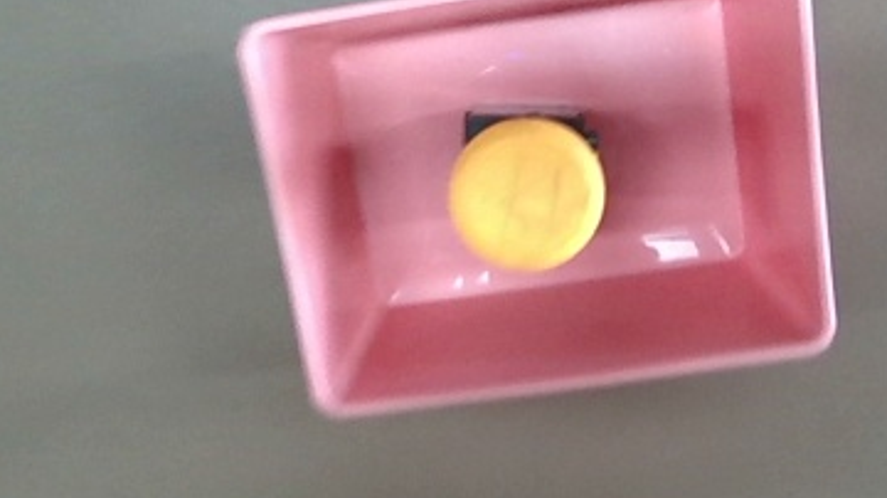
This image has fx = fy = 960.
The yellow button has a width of 3.9 centimetres.
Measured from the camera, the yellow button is 23.7 centimetres away.
